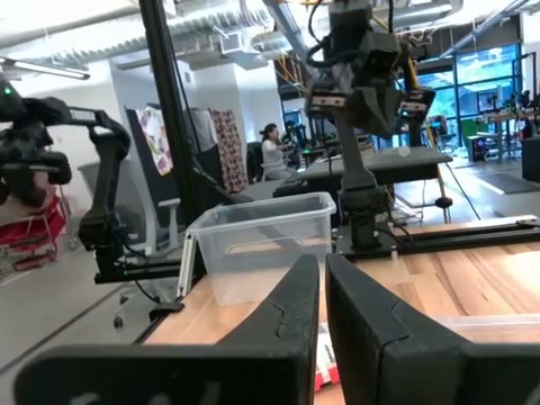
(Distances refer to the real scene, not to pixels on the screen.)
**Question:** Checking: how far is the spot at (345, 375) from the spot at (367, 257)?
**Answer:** Around 0.69 meters.

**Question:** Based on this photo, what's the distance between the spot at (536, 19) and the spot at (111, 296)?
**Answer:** Around 6.58 meters.

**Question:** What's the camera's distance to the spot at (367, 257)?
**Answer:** Around 0.74 meters.

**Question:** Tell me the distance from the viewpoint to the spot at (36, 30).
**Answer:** Around 4.69 meters.

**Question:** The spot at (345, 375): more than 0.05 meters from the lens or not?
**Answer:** Yes.

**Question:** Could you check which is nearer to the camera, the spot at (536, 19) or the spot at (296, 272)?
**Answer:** The spot at (296, 272).

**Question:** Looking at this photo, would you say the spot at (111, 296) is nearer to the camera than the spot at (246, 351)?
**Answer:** No.

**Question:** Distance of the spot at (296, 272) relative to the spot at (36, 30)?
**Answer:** Around 5.85 meters.

